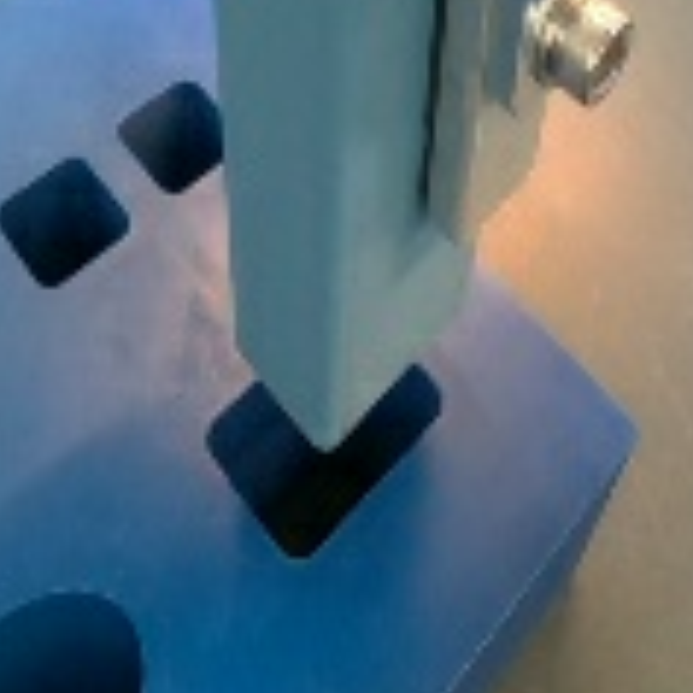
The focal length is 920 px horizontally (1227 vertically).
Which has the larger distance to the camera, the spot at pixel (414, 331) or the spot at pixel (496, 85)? The spot at pixel (414, 331)
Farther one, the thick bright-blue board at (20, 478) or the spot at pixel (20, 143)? The spot at pixel (20, 143)
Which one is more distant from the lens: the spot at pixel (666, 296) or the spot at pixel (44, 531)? The spot at pixel (666, 296)
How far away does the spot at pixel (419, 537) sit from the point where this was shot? ~17.6 cm
